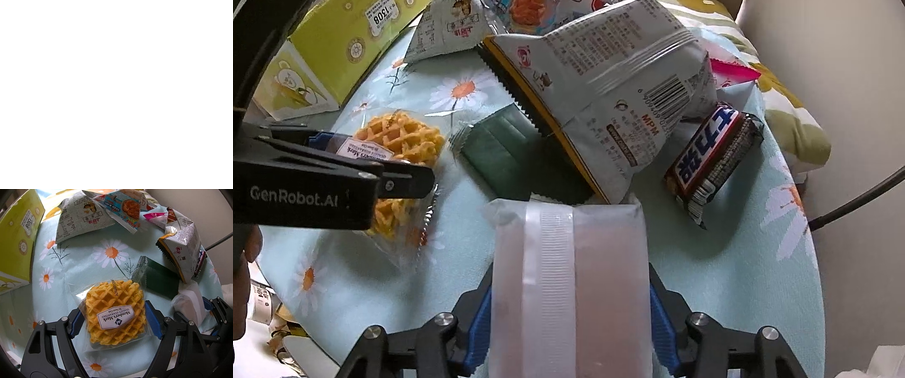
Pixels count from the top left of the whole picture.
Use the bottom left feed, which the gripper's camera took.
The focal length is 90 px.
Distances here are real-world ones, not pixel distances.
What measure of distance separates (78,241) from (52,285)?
0.090 m

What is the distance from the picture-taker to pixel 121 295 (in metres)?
0.090

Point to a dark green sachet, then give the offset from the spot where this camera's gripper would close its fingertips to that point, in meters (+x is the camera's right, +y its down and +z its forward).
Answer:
[160,282], offset (0.070, -0.029, -0.001)

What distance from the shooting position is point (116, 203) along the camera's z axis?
0.368 feet

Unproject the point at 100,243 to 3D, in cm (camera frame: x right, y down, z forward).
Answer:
(-2.7, -6.1, 14.6)

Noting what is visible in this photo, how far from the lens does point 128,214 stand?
121 mm

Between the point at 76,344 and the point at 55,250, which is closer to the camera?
the point at 76,344

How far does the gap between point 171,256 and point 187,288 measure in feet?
0.228

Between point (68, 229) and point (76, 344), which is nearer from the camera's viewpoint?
point (76, 344)

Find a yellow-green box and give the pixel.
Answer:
(15, 242)

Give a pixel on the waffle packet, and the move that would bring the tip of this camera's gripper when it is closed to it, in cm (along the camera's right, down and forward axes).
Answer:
(114, 315), offset (-0.1, -0.1, -5.5)

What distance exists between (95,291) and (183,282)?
0.491ft

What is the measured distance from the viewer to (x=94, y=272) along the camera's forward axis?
0.130 m

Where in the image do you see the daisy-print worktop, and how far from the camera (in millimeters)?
[81,264], 132 millimeters

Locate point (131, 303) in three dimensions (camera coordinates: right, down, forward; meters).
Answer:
(0.016, 0.026, 0.090)

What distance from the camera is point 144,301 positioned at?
0.334ft

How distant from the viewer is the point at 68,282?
122 mm

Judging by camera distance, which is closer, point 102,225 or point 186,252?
point 186,252

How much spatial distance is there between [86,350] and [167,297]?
6.03 inches

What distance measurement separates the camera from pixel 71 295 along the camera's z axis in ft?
0.387

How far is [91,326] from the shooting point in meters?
0.074
